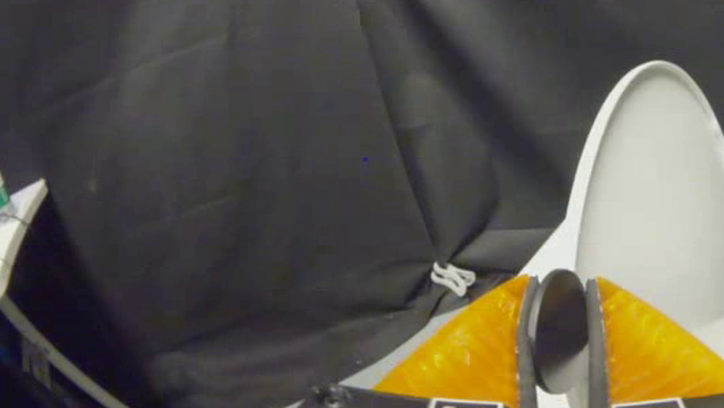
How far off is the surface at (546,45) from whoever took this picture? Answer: approximately 32 inches
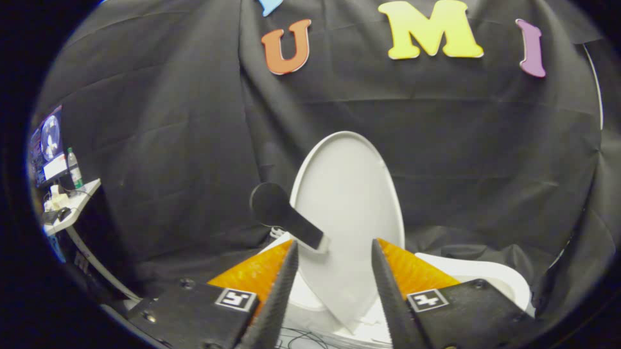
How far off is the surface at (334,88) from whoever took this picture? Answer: approximately 33 inches
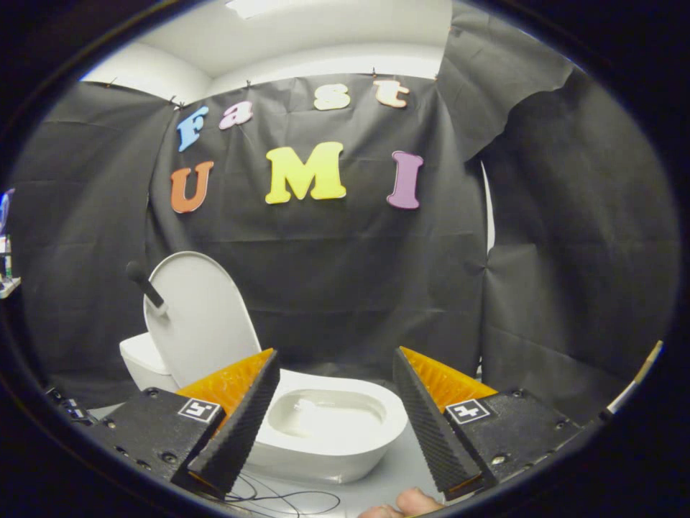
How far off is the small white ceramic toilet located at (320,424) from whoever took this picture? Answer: approximately 16 inches
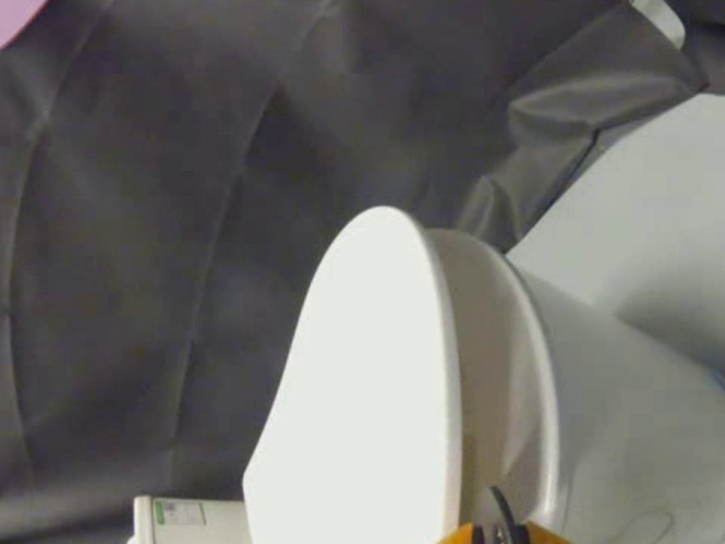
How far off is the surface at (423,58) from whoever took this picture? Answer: approximately 29 inches
